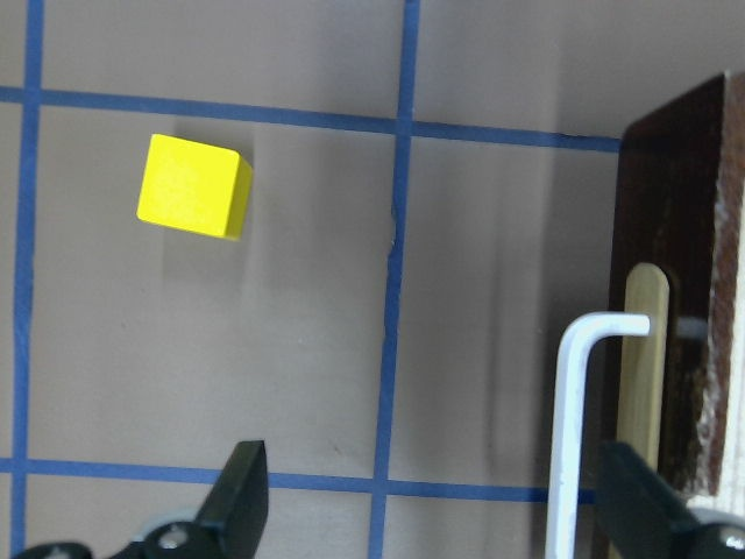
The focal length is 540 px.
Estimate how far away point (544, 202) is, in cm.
37.5
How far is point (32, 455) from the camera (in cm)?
36.7
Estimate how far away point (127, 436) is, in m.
0.369
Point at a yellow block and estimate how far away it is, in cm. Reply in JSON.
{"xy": [194, 183], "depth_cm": 31.3}
